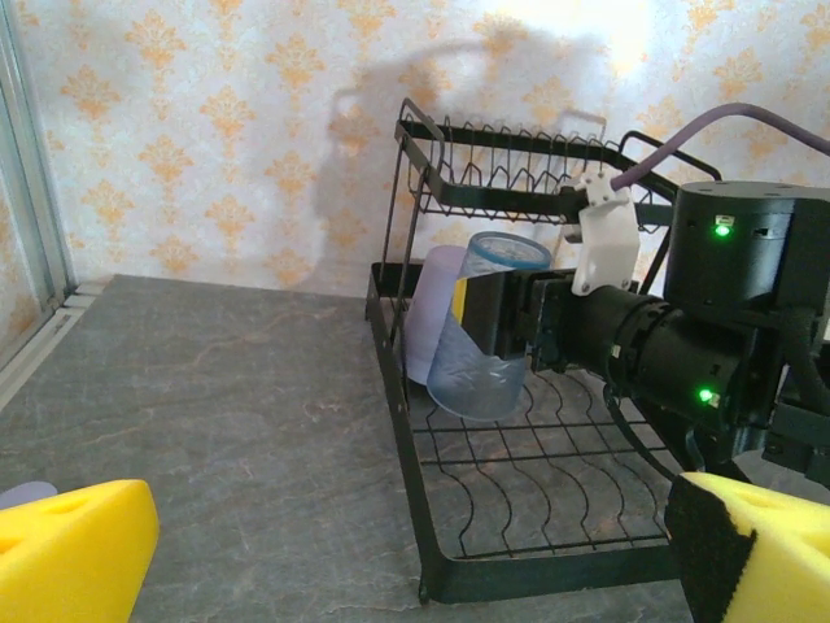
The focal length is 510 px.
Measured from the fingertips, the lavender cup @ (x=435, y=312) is 0.397 meters away.
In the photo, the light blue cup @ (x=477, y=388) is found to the right of the gripper.
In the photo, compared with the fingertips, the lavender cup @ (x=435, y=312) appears higher.
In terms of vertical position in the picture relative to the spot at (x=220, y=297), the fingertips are further down.
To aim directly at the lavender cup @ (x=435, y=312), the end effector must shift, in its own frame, down.
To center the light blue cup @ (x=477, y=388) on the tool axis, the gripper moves 0.050 meters to the right and 0.160 meters down.
